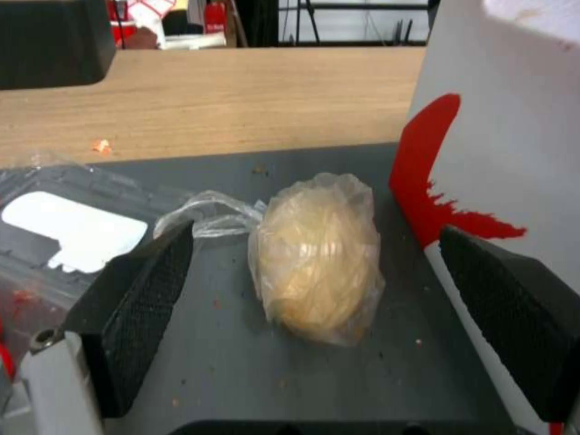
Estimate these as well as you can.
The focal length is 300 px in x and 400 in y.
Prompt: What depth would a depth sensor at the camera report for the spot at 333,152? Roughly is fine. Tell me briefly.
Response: The depth at the spot at 333,152 is 316 mm.

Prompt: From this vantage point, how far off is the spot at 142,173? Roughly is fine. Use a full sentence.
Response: In camera coordinates, the spot at 142,173 has a depth of 284 mm.

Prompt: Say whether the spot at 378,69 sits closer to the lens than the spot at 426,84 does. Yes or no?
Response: No.

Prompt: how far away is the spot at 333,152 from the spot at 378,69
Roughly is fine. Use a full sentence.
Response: The distance of the spot at 378,69 from the spot at 333,152 is about 207 mm.

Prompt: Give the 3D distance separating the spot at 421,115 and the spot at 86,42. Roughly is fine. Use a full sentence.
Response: The distance of the spot at 421,115 from the spot at 86,42 is about 399 mm.

